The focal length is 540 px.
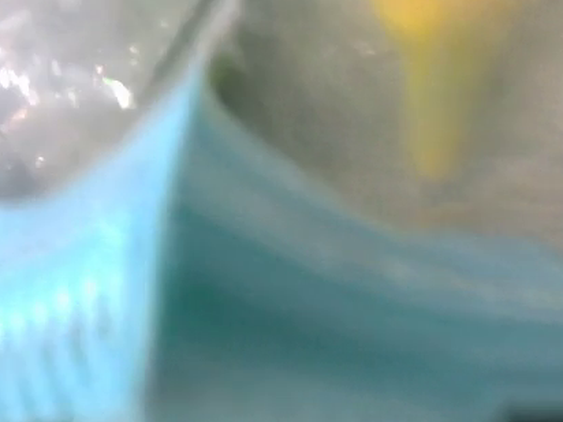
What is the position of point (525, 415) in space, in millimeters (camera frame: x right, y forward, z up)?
(27, 60, -22)

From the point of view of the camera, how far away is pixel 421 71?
5.06 inches

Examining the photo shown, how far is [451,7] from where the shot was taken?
0.396 ft

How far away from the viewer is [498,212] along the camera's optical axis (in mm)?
125

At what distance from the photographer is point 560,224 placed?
115 millimetres

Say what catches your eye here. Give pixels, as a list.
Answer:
- teal zip strip [246, 313]

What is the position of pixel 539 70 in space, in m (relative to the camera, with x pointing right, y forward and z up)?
(0.052, 0.111, 0.028)

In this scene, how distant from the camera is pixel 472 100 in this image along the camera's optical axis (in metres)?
0.123

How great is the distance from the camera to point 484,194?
4.98 inches

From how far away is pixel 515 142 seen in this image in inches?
4.67

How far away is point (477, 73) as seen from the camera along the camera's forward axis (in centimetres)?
12.1
